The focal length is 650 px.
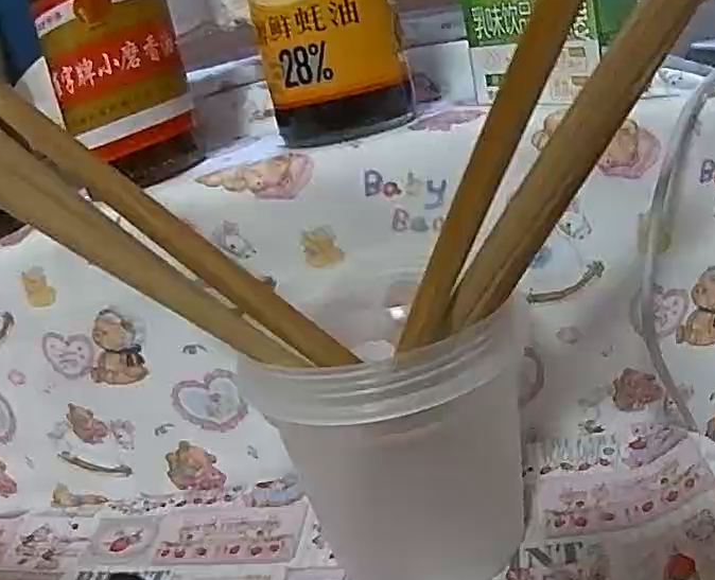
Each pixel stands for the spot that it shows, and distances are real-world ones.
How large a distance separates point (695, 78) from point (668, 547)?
7.39 inches

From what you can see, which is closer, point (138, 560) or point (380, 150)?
point (380, 150)

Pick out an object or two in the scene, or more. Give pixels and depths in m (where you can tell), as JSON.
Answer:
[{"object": "frosted plastic cup", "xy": [405, 467], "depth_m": 0.186}, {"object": "white cable", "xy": [650, 274]}]

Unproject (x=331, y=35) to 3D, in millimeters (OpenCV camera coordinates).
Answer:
(-12, -99, 238)

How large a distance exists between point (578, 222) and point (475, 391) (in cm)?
9.9

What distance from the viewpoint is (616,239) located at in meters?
0.24

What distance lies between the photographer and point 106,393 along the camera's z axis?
0.29m

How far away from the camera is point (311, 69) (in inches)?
9.62

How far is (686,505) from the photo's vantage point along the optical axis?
8.32 inches

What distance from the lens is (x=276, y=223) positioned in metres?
0.25

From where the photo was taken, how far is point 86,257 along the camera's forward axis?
6.58 inches

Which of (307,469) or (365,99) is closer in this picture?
(307,469)

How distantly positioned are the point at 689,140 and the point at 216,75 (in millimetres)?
250

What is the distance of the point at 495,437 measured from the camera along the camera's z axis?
0.644 ft

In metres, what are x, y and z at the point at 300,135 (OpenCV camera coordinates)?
(-0.024, -0.064, 0.262)

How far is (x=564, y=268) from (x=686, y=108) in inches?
3.21

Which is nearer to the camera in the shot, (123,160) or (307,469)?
(307,469)

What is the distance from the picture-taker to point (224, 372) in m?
0.28
